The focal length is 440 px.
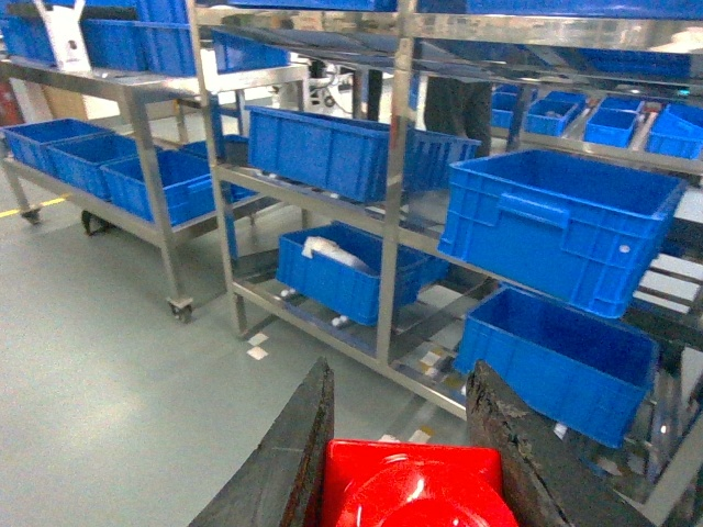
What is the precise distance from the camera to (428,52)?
92.6 centimetres

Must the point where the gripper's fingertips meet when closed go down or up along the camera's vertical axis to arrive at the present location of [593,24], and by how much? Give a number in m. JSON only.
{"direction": "up", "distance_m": 0.389}

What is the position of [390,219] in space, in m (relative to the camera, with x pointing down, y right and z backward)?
(-0.127, 0.069, -0.989)

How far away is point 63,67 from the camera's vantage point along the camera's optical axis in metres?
1.661

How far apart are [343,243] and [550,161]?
0.861 metres

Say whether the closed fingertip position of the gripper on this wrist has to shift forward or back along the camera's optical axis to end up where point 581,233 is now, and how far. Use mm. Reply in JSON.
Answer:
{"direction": "forward", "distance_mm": 543}

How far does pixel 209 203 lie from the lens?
1715mm

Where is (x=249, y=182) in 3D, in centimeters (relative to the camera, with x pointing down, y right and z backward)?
(-26.5, -31.4, -125.3)

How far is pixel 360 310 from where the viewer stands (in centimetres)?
134.1

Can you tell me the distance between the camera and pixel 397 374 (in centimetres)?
118.3

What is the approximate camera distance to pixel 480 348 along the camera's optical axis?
1138 mm

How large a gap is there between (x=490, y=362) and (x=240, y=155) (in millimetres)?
962

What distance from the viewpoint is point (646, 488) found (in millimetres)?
974

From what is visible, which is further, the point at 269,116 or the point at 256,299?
the point at 256,299

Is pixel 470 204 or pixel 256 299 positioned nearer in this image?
pixel 470 204

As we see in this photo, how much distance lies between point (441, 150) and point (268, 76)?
0.800m

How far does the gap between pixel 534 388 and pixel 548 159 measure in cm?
55.4

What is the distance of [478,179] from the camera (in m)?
0.728

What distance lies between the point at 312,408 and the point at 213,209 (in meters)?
1.780

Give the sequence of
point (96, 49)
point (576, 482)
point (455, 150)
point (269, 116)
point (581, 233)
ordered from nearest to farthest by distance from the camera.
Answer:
point (576, 482) → point (581, 233) → point (269, 116) → point (455, 150) → point (96, 49)

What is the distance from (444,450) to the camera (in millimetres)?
83

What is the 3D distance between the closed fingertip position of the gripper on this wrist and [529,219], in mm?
650

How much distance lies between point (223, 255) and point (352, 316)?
50.2cm

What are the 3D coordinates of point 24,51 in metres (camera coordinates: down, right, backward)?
(-1.007, -1.498, -1.953)

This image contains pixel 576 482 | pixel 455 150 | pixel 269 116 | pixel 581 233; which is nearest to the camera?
pixel 576 482

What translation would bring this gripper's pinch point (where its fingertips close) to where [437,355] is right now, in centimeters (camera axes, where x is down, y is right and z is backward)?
(23.2, 23.9, -129.8)

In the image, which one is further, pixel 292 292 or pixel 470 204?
pixel 292 292
